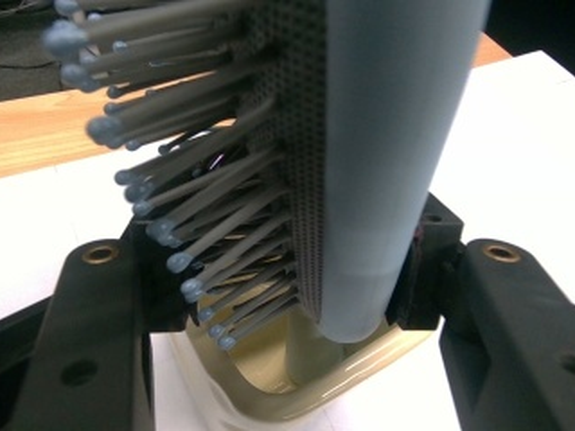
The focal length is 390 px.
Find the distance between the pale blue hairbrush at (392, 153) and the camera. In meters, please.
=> 0.055
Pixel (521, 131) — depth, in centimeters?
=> 37.8
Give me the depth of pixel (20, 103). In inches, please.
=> 12.0
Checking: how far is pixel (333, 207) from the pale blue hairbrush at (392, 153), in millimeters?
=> 14
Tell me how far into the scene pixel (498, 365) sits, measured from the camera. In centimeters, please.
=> 6.4
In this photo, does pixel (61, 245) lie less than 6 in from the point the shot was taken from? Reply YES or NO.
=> NO
